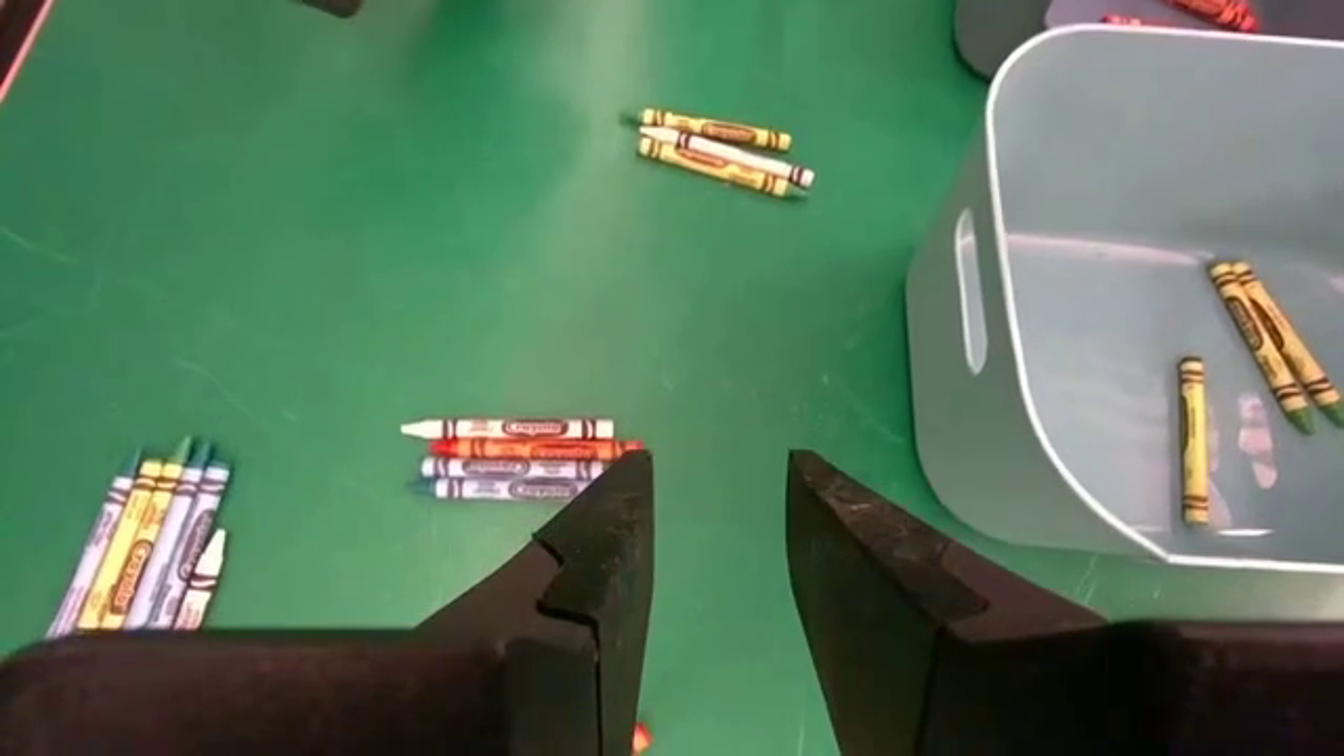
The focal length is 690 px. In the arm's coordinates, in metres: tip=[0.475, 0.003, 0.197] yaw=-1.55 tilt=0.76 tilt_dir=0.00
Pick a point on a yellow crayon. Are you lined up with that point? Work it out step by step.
Yellow crayon: at (1290, 397)
Going straight down, the gripper lands at: (683, 596)
Error right in the picture ≈ 0.288 m
Error up in the picture ≈ 0.090 m
Picture right, in the arm's axes = (cos(yaw), sin(yaw)) = (cos(-1.55), sin(-1.55)) = (0.021, -1.000)
Picture up, in the arm's axes = (-sin(yaw), cos(yaw)) = (1.000, 0.021)
Move = error right · picture right + error up · picture up = 0.288 · (0.021, -1.000) + 0.090 · (1.000, 0.021) = (0.096, -0.286) m
New position = tip + move = (0.475, 0.003) + (0.096, -0.286) = (0.571, -0.283) m
Distance to move = √(0.096² + (-0.286)²) = 0.302 m
Lined up (within 0.02 m)? 0.302 ≥ 0.02, so no
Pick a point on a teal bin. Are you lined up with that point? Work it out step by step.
Teal bin: at (1156, 164)
Going straight down, the gripper lands at: (683, 596)
Error right in the picture ≈ 0.207 m
Error up in the picture ≈ 0.177 m
Picture right, in the arm's axes = (cos(yaw), sin(yaw)) = (cos(-1.55), sin(-1.55)) = (0.021, -1.000)
Picture up, in the arm's axes = (-sin(yaw), cos(yaw)) = (1.000, 0.021)
Move = error right · picture right + error up · picture up = 0.207 · (0.021, -1.000) + 0.177 · (1.000, 0.021) = (0.181, -0.203) m
New position = tip + move = (0.475, 0.003) + (0.181, -0.203) = (0.656, -0.200) m
Distance to move = √(0.181² + (-0.203)²) = 0.272 m
Lined up (within 0.02 m)? 0.272 ≥ 0.02, so no
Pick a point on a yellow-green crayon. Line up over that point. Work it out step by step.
Yellow-green crayon: at (1191, 366)
Going straight down, the gripper lands at: (683, 596)
Error right in the picture ≈ 0.241 m
Error up in the picture ≈ 0.105 m
Picture right, in the arm's axes = (cos(yaw), sin(yaw)) = (cos(-1.55), sin(-1.55)) = (0.021, -1.000)
Picture up, in the arm's axes = (-sin(yaw), cos(yaw)) = (1.000, 0.021)
Move = error right · picture right + error up · picture up = 0.241 · (0.021, -1.000) + 0.105 · (1.000, 0.021) = (0.110, -0.239) m
New position = tip + move = (0.475, 0.003) + (0.110, -0.239) = (0.585, -0.236) m
Distance to move = √(0.110² + (-0.239)²) = 0.263 m
Lined up already (within 0.02 m)? 0.263 ≥ 0.02, so no
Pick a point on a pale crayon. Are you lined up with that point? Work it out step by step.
Pale crayon: at (114, 502)
Going straight down, the gripper lands at: (683, 596)
Error right in the picture ≈ -0.236 m
Error up in the picture ≈ 0.033 m
Picture right, in the arm's axes = (cos(yaw), sin(yaw)) = (cos(-1.55), sin(-1.55)) = (0.021, -1.000)
Picture up, in the arm's axes = (-sin(yaw), cos(yaw)) = (1.000, 0.021)
Move = error right · picture right + error up · picture up = -0.236 · (0.021, -1.000) + 0.033 · (1.000, 0.021) = (0.028, 0.237) m
New position = tip + move = (0.475, 0.003) + (0.028, 0.237) = (0.503, 0.240) m
Distance to move = √(0.028² + 0.237²) = 0.239 m
Lined up (within 0.02 m)? 0.239 ≥ 0.02, so no
